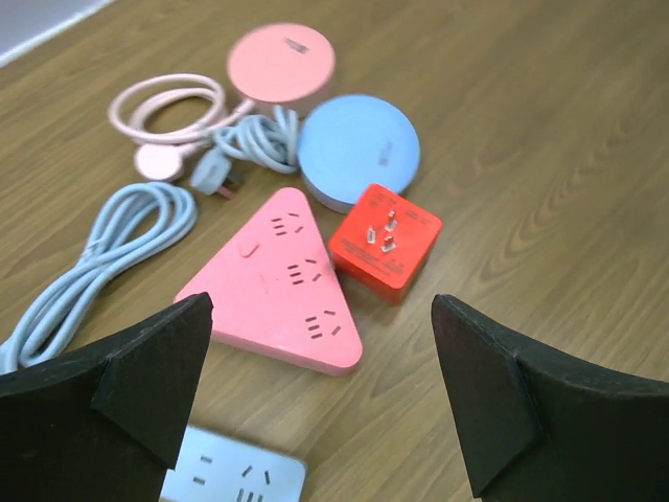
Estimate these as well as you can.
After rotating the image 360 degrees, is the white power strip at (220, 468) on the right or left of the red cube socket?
left
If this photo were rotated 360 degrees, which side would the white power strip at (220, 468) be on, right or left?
left
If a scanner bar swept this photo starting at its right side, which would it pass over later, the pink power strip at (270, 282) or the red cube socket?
the pink power strip
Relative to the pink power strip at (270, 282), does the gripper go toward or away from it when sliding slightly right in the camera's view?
away from
